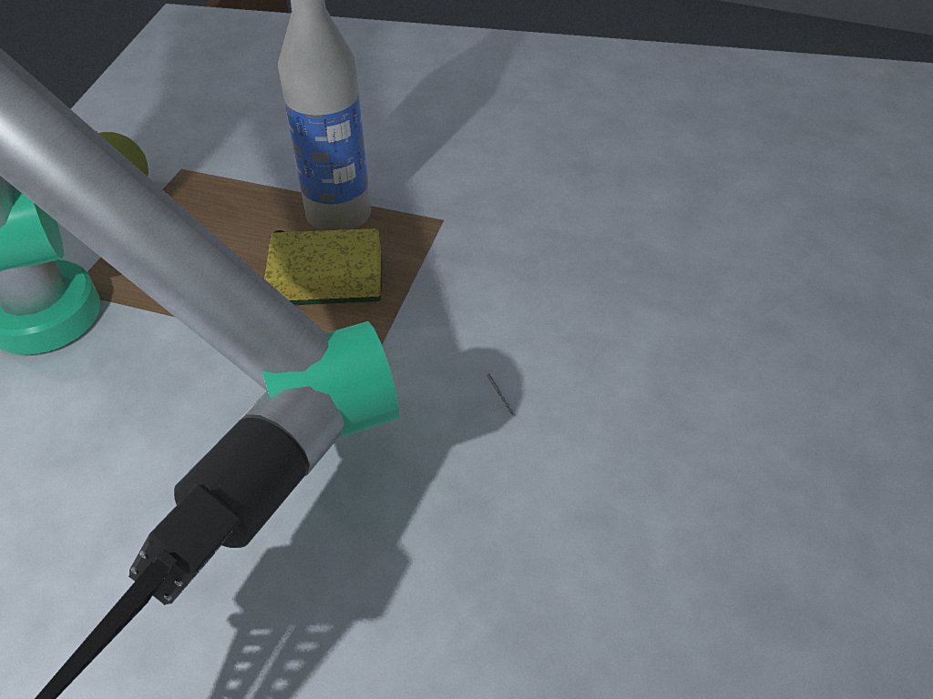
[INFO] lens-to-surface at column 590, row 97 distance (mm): 1081
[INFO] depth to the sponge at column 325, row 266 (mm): 790
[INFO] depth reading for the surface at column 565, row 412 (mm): 719
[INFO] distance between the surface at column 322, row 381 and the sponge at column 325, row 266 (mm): 249
